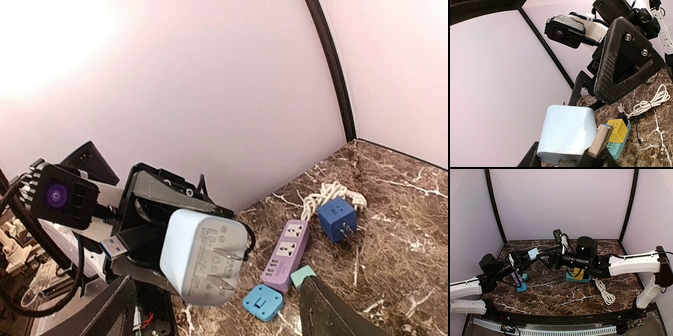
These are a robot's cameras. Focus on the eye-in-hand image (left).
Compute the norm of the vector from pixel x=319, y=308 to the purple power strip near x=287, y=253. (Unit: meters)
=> 0.382
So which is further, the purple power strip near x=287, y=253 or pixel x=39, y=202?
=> purple power strip near x=287, y=253
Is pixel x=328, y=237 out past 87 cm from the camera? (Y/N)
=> N
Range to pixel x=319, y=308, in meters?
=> 0.072
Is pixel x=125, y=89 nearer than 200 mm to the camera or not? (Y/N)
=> N
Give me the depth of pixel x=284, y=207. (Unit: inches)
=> 23.3
